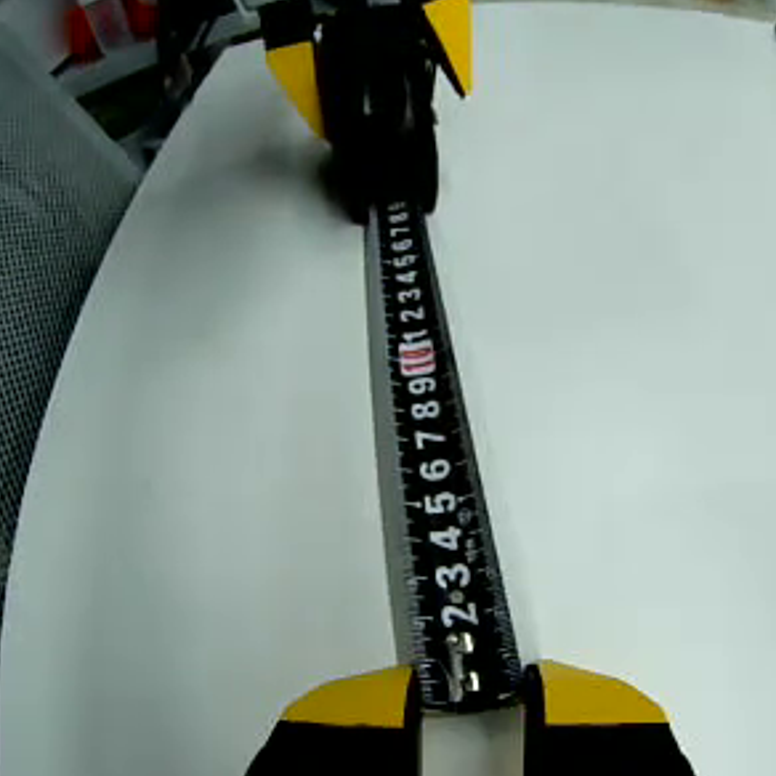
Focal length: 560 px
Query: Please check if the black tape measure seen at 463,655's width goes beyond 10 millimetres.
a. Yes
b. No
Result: a
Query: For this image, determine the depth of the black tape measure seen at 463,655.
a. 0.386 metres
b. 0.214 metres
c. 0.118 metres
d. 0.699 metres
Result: c
